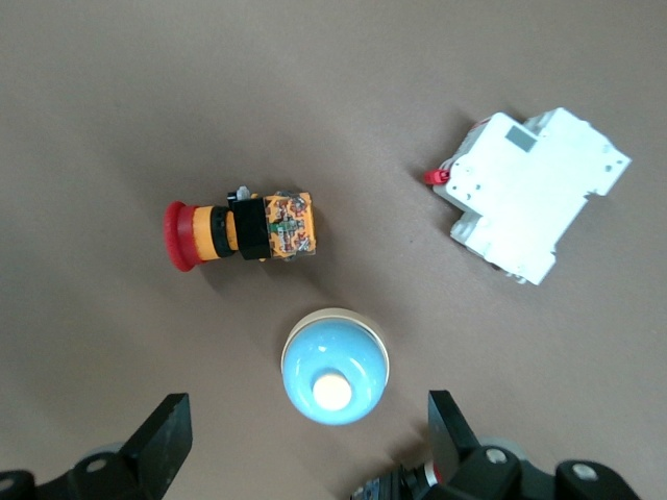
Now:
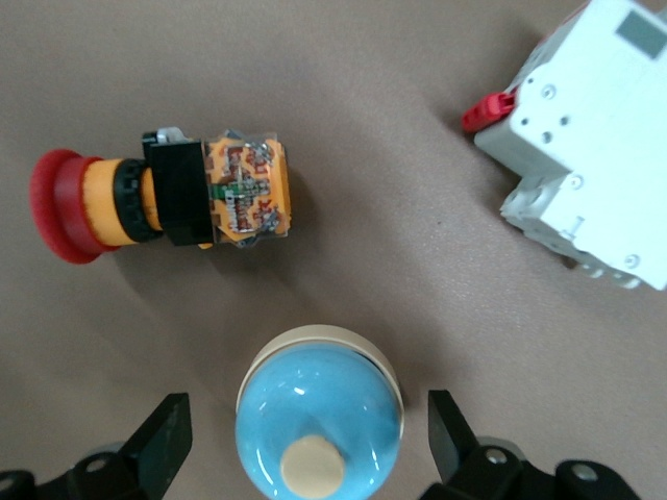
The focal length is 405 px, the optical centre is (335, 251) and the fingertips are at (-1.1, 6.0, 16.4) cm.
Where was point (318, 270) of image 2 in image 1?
[333, 271]
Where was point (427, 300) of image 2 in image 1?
[404, 291]
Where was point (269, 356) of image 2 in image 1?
[302, 328]
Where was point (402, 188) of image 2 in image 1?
[387, 219]
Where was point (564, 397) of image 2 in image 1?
[495, 354]
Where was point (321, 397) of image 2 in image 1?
[337, 352]
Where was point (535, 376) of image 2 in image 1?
[475, 340]
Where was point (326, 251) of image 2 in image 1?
[338, 259]
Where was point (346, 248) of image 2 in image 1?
[351, 257]
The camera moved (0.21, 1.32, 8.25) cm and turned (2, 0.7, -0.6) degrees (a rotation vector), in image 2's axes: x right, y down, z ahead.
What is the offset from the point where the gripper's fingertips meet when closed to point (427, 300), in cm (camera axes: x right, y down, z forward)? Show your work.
Match in image 1: (404, 291)
Lens distortion: small
Corrected for the turn = (404, 291) rotated by (-2, -0.7, 0.6) degrees = (399, 306)
Parallax in x = 399 - 427 = -28 px
Pixels from centre = 399 - 335 = 64 px
Depth = (focal length * move right - pixels from centre * move ahead) / parallax = (405 * 0.21 - 64 * 8.25) / (-28) = (85.05 - 528) / (-28) = -442.95 / (-28) = 15.8 cm
Right of the camera = (x - centre x) * depth / focal length = (427 - 335) * 15.8 / 405 = 3.6 cm
Down from the camera = (y - centre y) * depth / focal length = (300 - 251) * 15.8 / 405 = 1.9 cm
From the fingertips = (right, down, depth) - fingertips = (3.6, 1.9, 15.8) - (-1.1, 6.0, 16.4) = (4.7, -4.1, -0.6) cm
If I closed now, would that point be between the fingertips? no
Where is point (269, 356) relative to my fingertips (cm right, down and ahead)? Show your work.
Match in image 1: (302, 328)
Lens distortion: small
Corrected for the turn = (302, 328) rotated by (-2, -0.7, 0.6) degrees = (296, 342)
Parallax in x = 296 - 269 = 27 px
Pixels from centre = 296 - 335 = -39 px
Depth = (focal length * move right - pixels from centre * move ahead) / parallax = (405 * 0.21 - (-39) * 8.25) / 27 = (85.05 - (-321.75)) / 27 = 406.8 / 27 = 15.1 cm
Right of the camera = (x - centre x) * depth / focal length = (269 - 335) * 15.1 / 405 = -2.5 cm
Down from the camera = (y - centre y) * depth / focal length = (356 - 251) * 15.1 / 405 = 3.9 cm
From the fingertips = (right, down, depth) - fingertips = (-2.5, 3.9, 15.1) - (-1.1, 6.0, 16.4) = (-1.4, -2.1, -1.3) cm
If I closed now, would that point be between the fingertips? no
